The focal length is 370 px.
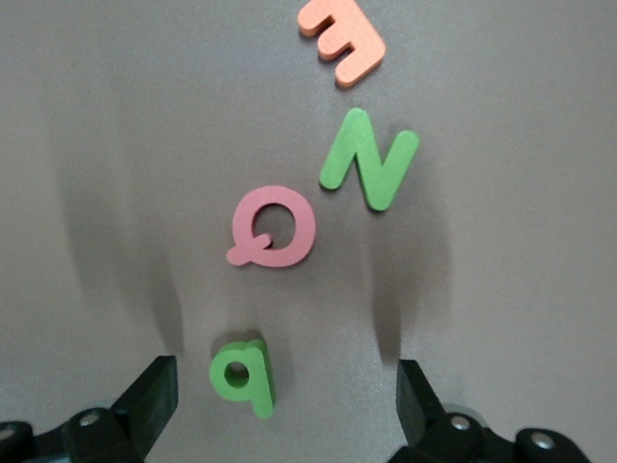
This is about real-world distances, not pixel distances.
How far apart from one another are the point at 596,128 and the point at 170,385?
192 millimetres

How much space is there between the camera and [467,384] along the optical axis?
160 mm

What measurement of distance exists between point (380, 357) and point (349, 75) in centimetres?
11.4

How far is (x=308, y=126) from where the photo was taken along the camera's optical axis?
5.77 inches

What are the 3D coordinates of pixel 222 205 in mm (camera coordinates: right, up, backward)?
(-36, 12, -153)

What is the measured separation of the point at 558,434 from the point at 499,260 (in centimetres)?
7.0

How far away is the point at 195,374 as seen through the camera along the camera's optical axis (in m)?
0.165

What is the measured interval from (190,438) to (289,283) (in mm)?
88

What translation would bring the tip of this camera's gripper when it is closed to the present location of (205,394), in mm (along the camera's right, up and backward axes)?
(-37, -9, -2)

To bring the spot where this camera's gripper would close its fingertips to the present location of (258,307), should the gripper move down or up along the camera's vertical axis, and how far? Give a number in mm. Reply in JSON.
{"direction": "up", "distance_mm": 32}

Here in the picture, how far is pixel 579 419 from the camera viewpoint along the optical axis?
16.1cm

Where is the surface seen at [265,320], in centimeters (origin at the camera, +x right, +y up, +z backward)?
(-2.0, -3.6, -16.0)

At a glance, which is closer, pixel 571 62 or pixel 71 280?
pixel 571 62

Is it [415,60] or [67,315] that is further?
[67,315]

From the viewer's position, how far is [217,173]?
15.1 cm

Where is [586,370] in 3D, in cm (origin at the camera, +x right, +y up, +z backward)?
(11.7, -5.7, -15.7)

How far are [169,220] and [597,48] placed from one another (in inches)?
6.98

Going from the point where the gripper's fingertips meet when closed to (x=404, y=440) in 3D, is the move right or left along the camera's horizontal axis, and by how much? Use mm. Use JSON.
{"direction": "right", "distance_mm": 52}

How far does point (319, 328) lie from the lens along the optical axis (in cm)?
15.9

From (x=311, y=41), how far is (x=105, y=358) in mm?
160

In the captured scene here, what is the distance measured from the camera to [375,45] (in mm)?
134

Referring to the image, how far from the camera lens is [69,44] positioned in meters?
0.145

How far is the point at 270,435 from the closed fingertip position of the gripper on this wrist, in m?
0.030

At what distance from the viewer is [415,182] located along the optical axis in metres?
0.148
